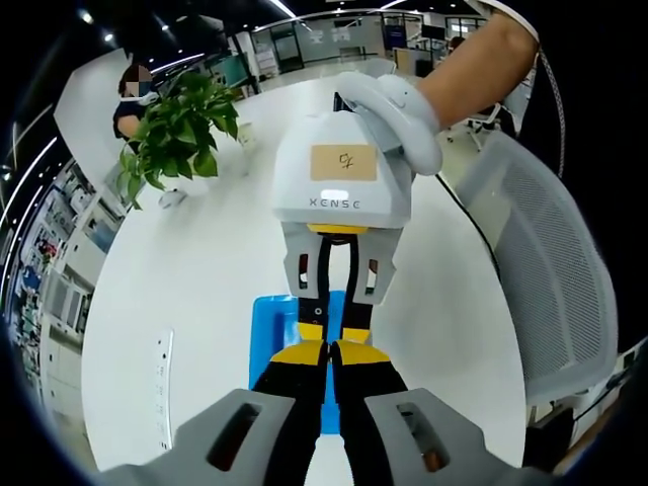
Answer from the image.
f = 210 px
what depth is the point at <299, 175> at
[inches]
3.2 in or so.

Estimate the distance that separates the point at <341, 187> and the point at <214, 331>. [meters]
That's roughly 0.331 m.

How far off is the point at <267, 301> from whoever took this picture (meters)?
The camera is 0.257 m from the point at <267, 301>.

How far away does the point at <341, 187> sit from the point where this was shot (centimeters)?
The depth is 7.8 cm.

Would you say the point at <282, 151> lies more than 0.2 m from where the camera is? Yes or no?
no

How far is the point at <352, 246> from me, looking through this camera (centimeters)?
Roughly 15.4 cm.

